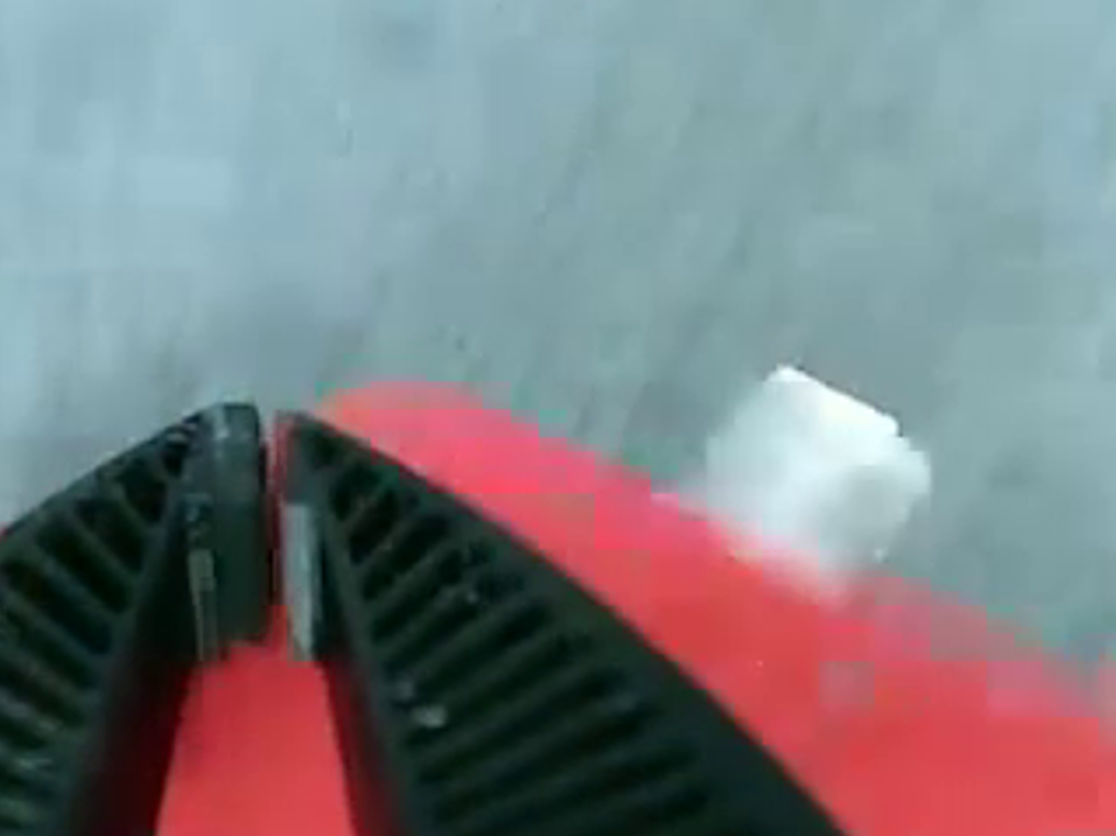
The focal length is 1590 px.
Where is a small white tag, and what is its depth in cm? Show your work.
Position in the image: (820, 463)
Endpoints: (730, 415), (895, 539)
Size in pixels = √((895 − 730)² + (539 − 415)²) = 206 px
Real size ≈ 2.4 cm
Depth = focal length × real size / size in pixels = 1590 × 2.4 / 206 = 18.5 cm
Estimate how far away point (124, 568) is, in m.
0.113
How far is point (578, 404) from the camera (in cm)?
17.8
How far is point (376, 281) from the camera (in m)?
0.177
